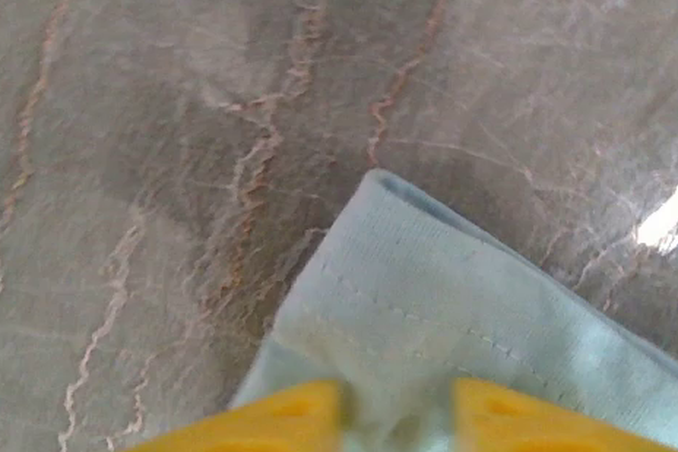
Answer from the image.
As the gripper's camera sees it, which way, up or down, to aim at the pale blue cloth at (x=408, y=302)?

Up.

